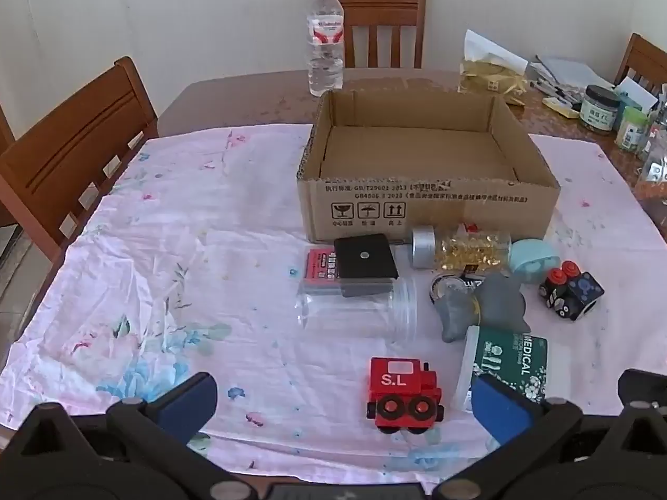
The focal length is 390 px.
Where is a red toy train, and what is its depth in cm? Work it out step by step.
Location: (406, 396)
Opposite edges: (369, 394), (441, 398)
Size in pixels = √((441 - 369)² + (398 - 394)²) = 72 px
Physical size ≈ 5.0 cm
Distance from the camera = focal length × physical size / size in pixels = 390 × 5.0 / 72 = 27.1 cm
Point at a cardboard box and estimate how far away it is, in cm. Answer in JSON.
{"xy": [391, 163], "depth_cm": 46.6}
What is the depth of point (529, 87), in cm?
71.5
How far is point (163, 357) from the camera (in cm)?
30.7
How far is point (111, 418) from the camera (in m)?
0.08
